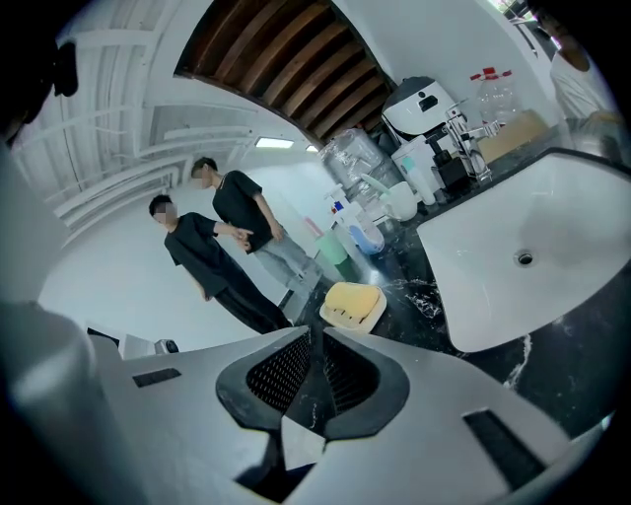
[INFO] soap position in the image: [355, 299]
[INFO] farther from lens, pixel [437, 213] or pixel [314, 195]: Pixel [314, 195]
